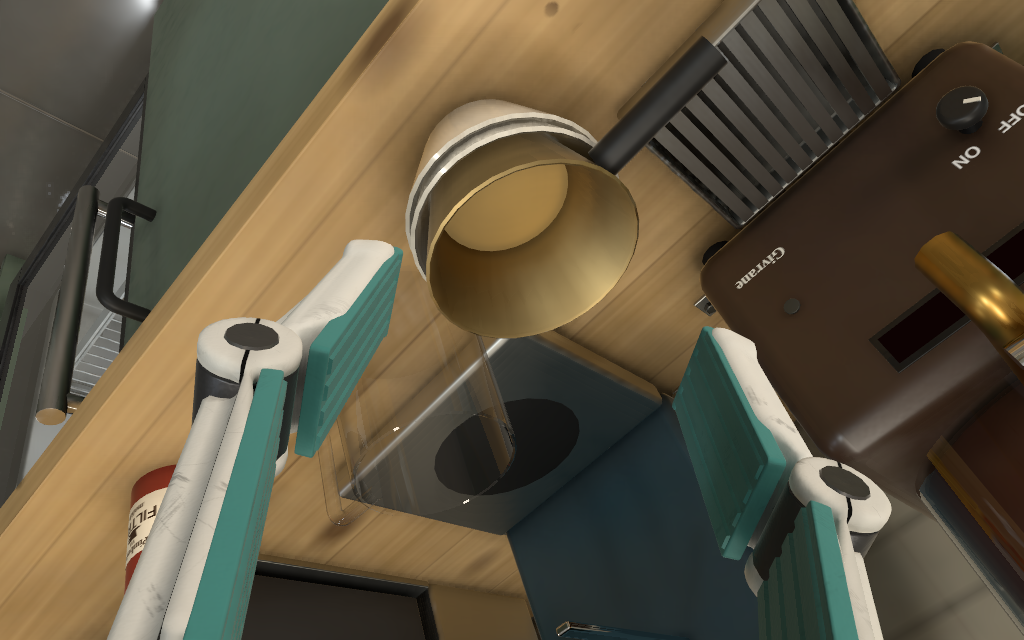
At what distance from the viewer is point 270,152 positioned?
1.729 feet

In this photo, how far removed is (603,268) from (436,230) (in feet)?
0.359

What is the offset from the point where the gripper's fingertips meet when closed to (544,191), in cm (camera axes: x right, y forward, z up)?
(1.2, 25.2, 8.4)

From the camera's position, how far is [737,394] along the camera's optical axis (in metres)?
0.153

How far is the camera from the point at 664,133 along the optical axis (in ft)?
1.479

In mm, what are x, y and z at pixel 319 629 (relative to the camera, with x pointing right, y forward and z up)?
(-174, 662, -280)

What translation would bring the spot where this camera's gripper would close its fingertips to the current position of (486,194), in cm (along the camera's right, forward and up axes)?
(-2.1, 24.1, 8.0)

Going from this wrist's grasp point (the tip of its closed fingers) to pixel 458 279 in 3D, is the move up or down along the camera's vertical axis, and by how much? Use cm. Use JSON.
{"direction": "up", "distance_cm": 3.2}

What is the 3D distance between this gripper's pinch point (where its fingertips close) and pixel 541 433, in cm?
46.1

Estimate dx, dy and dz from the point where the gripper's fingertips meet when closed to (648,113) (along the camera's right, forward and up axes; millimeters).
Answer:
(59, 178, 108)

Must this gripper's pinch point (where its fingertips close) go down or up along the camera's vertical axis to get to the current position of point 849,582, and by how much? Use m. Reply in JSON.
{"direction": "down", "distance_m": 0.029}

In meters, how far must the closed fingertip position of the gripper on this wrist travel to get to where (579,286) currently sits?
0.254

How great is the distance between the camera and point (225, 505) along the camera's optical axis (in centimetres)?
8.9

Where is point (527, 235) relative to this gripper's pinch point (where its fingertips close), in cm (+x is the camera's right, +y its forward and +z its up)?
(0.3, 27.1, 6.0)

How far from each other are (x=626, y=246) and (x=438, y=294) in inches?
4.16

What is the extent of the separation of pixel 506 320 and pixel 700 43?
17.6 cm

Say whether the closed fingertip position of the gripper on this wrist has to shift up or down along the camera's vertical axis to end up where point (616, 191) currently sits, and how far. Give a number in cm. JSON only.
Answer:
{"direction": "up", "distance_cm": 7.5}

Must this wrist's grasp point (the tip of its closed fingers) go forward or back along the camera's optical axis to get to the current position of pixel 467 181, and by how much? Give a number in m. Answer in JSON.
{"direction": "forward", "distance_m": 0.178}

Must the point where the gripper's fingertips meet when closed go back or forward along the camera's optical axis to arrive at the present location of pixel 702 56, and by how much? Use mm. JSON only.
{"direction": "forward", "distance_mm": 166}

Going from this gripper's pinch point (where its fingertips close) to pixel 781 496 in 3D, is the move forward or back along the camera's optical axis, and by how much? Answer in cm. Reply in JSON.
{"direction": "back", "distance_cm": 3.9}
